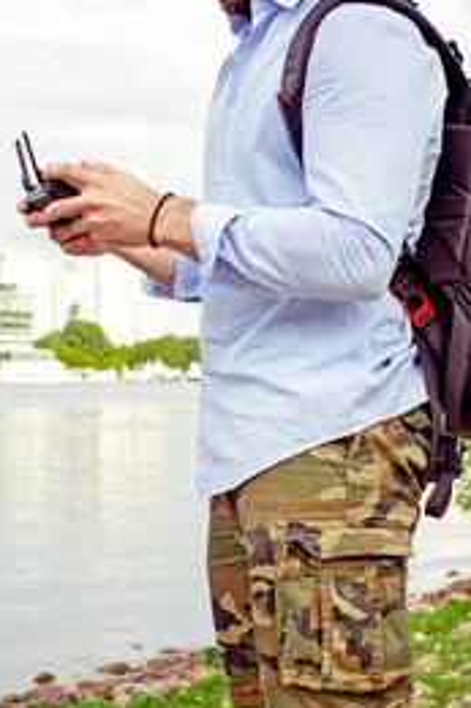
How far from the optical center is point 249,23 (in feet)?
12.4

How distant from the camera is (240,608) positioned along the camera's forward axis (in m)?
3.74

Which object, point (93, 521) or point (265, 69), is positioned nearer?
point (265, 69)

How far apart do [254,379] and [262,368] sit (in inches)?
1.4

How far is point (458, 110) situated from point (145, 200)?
2.48 ft

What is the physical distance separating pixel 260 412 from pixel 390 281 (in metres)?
0.42

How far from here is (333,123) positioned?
3277mm

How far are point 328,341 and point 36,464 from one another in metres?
36.2

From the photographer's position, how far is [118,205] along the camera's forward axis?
3.48m

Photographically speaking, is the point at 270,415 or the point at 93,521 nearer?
the point at 270,415

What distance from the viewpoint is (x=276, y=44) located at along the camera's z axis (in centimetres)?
354

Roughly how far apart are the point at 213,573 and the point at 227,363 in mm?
557

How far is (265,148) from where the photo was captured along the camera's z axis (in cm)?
352

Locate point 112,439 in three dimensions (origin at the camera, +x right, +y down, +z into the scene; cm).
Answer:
(-415, 291, 5275)

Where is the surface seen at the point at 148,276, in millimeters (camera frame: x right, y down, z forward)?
(-234, -208, 4177)

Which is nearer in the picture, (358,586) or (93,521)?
(358,586)

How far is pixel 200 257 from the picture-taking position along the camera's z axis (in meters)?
3.37

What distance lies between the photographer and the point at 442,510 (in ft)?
12.0

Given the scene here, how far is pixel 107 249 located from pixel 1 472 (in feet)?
107

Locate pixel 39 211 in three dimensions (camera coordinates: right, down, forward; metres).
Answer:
(-0.45, -0.33, 3.57)

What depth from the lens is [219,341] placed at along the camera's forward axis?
11.8 feet
